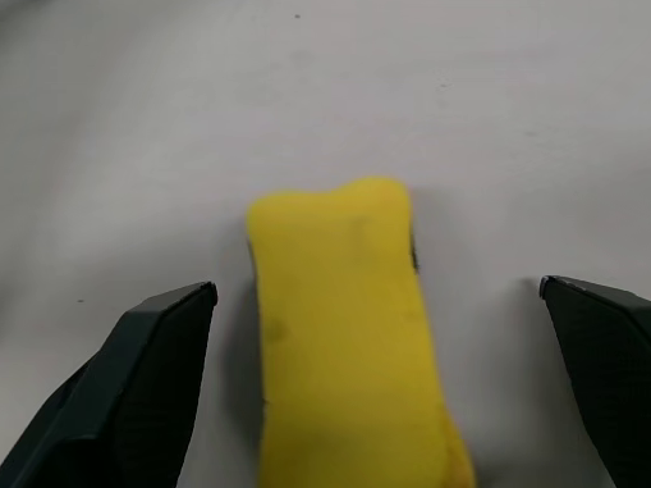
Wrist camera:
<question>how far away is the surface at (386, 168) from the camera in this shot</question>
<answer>It's roughly 12.5 cm from the lens.</answer>
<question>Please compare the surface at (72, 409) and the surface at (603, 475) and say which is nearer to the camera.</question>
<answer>The surface at (72, 409) is nearer the lens.</answer>
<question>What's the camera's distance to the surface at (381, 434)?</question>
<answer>About 7.9 cm from the camera.</answer>
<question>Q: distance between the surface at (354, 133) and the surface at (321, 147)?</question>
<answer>It comes to 1.0 cm.</answer>
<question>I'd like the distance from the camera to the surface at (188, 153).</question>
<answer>Estimated at 13.3 cm.</answer>
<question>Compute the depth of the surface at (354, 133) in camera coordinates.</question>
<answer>It's about 13.3 cm away.</answer>
